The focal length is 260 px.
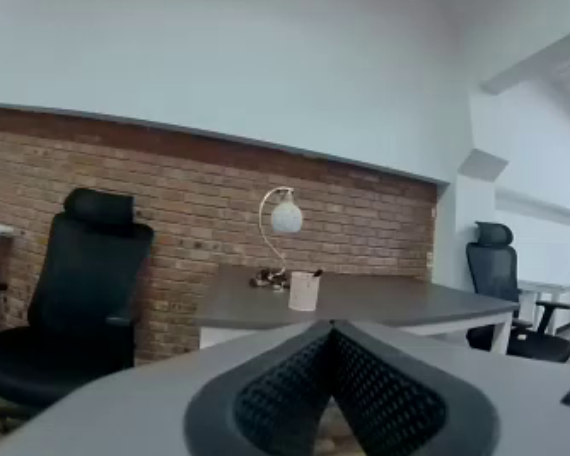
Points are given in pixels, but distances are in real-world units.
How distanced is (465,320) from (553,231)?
102.09 inches

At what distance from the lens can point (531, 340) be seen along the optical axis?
42.32 inches

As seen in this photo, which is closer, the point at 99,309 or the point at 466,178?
the point at 99,309

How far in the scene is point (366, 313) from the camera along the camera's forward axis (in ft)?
2.56

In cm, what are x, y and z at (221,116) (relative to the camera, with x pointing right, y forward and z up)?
(-34.6, 125.9, 56.6)

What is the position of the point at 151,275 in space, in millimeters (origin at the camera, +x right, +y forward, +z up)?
(-706, 1329, -262)

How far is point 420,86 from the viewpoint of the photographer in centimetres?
147.5

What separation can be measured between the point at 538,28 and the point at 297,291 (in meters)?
2.01

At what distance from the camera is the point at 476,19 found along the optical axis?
1.26 meters

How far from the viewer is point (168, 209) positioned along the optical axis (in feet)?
4.41

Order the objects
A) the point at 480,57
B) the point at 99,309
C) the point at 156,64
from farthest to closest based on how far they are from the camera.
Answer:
the point at 480,57
the point at 156,64
the point at 99,309

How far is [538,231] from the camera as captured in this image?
6.150 feet

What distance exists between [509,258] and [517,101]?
1.68 m

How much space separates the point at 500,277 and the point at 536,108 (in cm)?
211.8

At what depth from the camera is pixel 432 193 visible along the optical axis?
1.64 metres

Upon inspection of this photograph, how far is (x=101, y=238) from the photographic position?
1.14 m

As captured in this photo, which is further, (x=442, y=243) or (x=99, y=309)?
(x=442, y=243)

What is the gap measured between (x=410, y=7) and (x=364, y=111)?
1208mm

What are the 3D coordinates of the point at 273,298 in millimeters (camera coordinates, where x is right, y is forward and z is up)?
(-39, 870, -235)

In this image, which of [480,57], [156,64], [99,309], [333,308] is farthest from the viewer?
[480,57]

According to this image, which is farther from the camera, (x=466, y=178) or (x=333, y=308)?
(x=466, y=178)

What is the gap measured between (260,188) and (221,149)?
12.23 inches

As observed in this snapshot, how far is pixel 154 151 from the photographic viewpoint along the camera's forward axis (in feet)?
4.34
